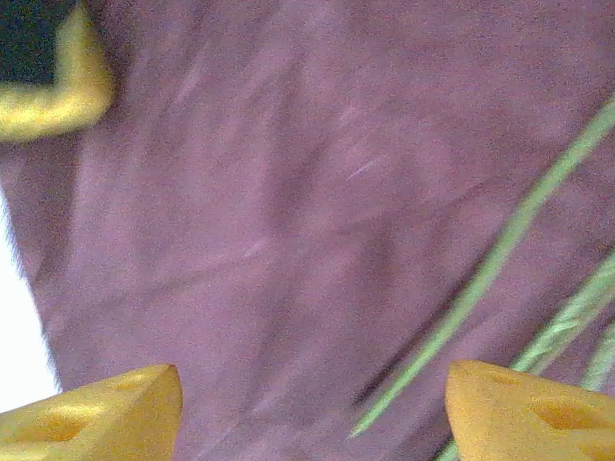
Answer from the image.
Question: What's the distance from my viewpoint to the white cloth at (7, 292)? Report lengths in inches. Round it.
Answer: The white cloth at (7, 292) sits about 8 in away.

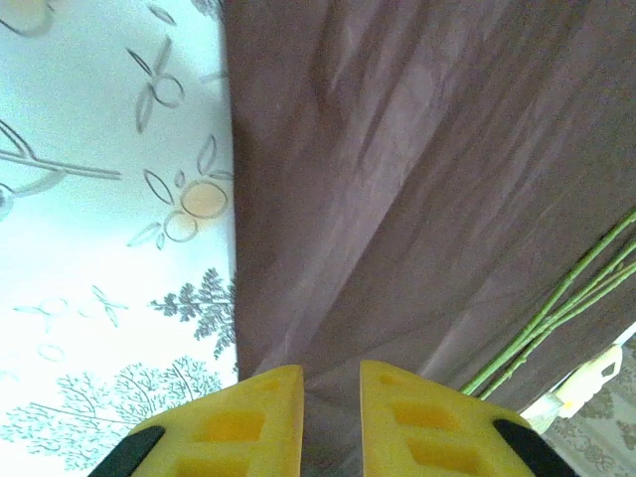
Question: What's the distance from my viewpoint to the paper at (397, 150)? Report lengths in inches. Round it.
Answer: The paper at (397, 150) sits about 5 in away.

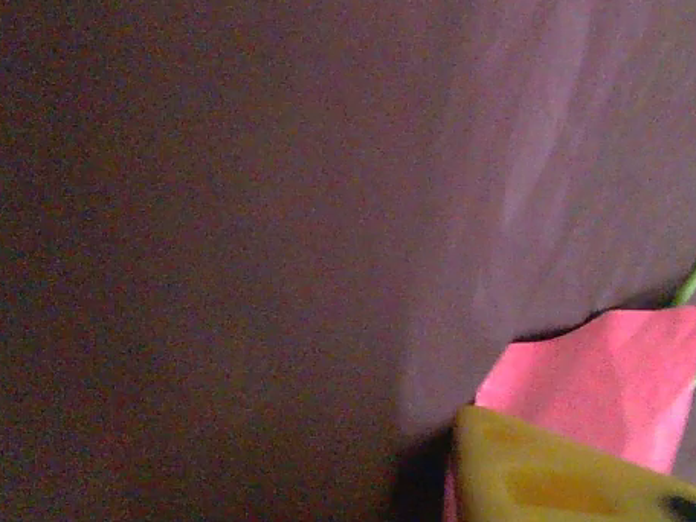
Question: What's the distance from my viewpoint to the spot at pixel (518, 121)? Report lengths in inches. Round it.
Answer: The spot at pixel (518, 121) sits about 6 in away.

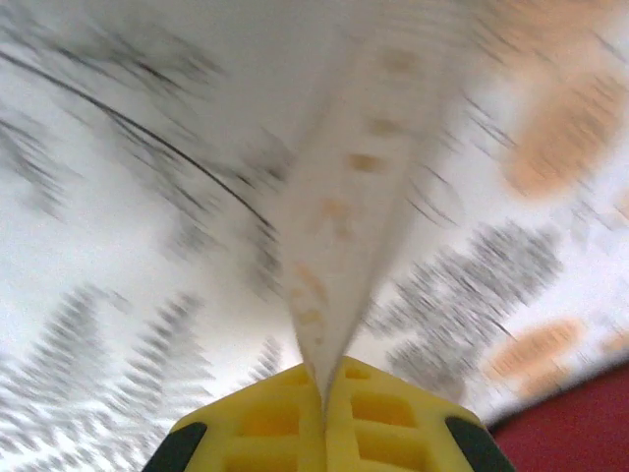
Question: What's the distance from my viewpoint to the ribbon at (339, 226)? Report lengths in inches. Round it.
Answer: The ribbon at (339, 226) sits about 3 in away.

